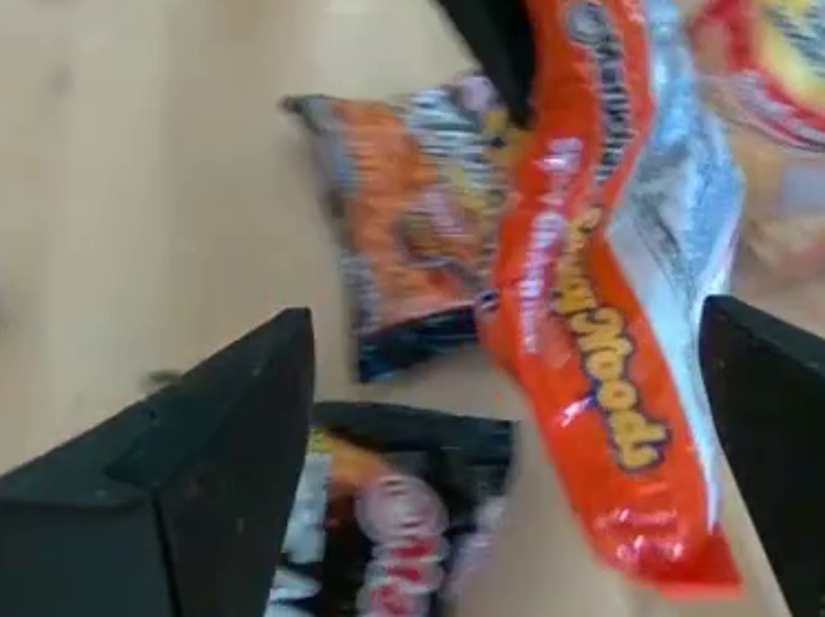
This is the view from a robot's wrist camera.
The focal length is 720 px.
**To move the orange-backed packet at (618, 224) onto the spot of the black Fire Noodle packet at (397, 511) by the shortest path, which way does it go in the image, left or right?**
left

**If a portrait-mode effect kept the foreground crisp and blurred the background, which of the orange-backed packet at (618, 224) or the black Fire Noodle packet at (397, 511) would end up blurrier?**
the black Fire Noodle packet

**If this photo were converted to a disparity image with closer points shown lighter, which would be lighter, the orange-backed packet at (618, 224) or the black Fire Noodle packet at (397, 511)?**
the orange-backed packet

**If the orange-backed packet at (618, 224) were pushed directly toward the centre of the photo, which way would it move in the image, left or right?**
left

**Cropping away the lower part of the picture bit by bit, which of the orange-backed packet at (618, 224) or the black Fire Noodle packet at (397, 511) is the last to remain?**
the orange-backed packet

